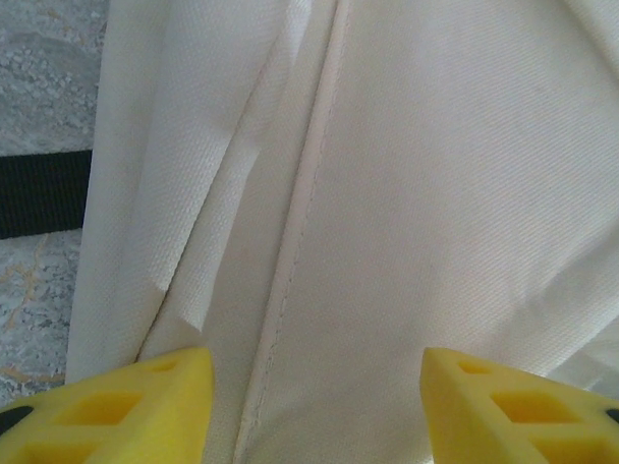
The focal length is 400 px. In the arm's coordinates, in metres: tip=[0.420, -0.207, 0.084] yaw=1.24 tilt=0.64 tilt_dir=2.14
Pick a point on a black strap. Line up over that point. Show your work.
Black strap: pixel (32, 194)
Spot straight below the gripper: (302, 359)
Gap right in the picture ≈ -0.068 m
Gap up in the picture ≈ 0.045 m
Picture right, in the arm's axes = (cos(yaw), sin(yaw)) = (cos(1.24), sin(1.24)) = (0.325, 0.946)
Picture up, in the arm's axes = (-sin(yaw), cos(yaw)) = (-0.946, 0.325)
Move = gap right × picture right + gap up × picture up = -0.068 × (0.325, 0.946) + 0.045 × (-0.946, 0.325) = (-0.065, -0.050) m
New position = tip + move = (0.420, -0.207) + (-0.065, -0.050) = (0.355, -0.257) m
Distance to move = √((-0.065)² + (-0.050)²) = 0.082 m
Lined up already (within 0.02 m)? 0.082 ≥ 0.02, so no
